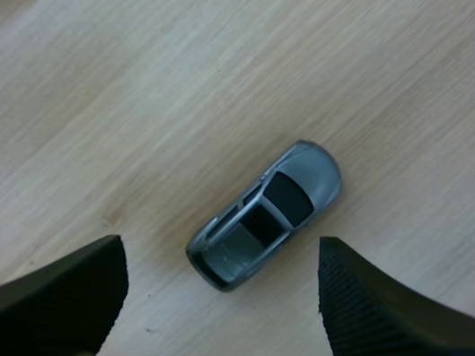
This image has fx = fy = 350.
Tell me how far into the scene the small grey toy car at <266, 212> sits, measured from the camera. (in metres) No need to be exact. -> Its depth is about 0.12 m.
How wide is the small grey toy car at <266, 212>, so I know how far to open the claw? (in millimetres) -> My estimate is 23 mm.
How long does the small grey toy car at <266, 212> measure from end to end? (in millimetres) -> Probably 65 mm.
